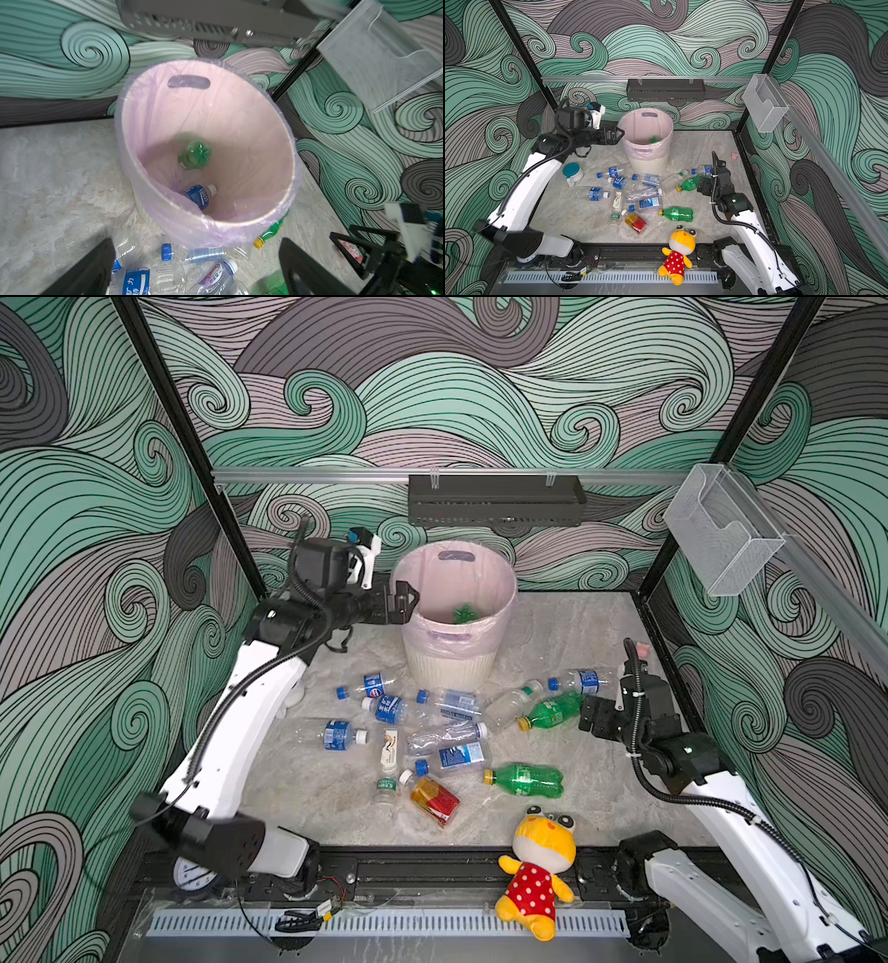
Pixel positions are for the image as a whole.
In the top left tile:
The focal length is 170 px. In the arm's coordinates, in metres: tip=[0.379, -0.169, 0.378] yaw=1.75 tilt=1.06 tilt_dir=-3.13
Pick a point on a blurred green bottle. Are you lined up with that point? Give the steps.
Blurred green bottle: at (194, 155)
Where the gripper would land if lowered straight down: (149, 261)
Error right in the image ≈ 0.080 m
Error up in the image ≈ 0.223 m
Image right, in the arm's axes = (cos(yaw), sin(yaw)) = (cos(1.75), sin(1.75)) = (-0.178, 0.984)
Image up, in the arm's axes = (-sin(yaw), cos(yaw)) = (-0.984, -0.178)
Move = error right · image right + error up · image up = 0.080 · (-0.178, 0.984) + 0.223 · (-0.984, -0.178) = (-0.234, 0.039) m
New position = tip + move = (0.379, -0.169) + (-0.234, 0.039) = (0.145, -0.130) m
Length of the move = √((-0.234)² + 0.039²) = 0.237 m
Lined up (within 0.02 m)? 0.237 ≥ 0.02, so no
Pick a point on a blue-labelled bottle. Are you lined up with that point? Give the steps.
Blue-labelled bottle: at (198, 196)
Where the gripper would land if lowered straight down: (149, 261)
Error right in the image ≈ 0.100 m
Error up in the image ≈ 0.129 m
Image right, in the arm's axes = (cos(yaw), sin(yaw)) = (cos(1.75), sin(1.75)) = (-0.178, 0.984)
Image up, in the arm's axes = (-sin(yaw), cos(yaw)) = (-0.984, -0.178)
Move = error right · image right + error up · image up = 0.100 · (-0.178, 0.984) + 0.129 · (-0.984, -0.178) = (-0.145, 0.075) m
New position = tip + move = (0.379, -0.169) + (-0.145, 0.075) = (0.234, -0.094) m
Length of the move = √((-0.145)² + 0.075²) = 0.163 m
Lined up (within 0.02 m)? 0.163 ≥ 0.02, so no
